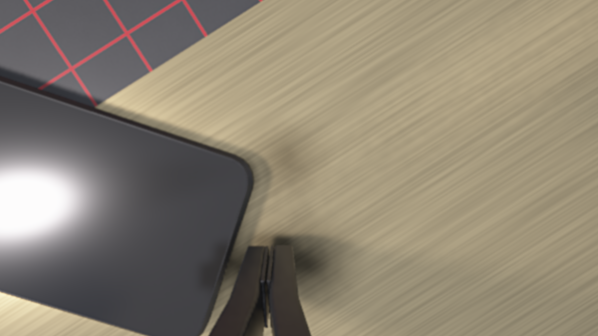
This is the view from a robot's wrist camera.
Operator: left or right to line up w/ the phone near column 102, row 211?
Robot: left
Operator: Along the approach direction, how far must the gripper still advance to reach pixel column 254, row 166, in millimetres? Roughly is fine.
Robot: 19
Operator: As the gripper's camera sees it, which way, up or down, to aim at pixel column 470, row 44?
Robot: up
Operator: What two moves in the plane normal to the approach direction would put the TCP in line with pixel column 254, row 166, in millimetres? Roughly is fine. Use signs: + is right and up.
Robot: -7, 34
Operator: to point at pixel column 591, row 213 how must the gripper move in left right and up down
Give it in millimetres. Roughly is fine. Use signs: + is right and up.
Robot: 130, 14
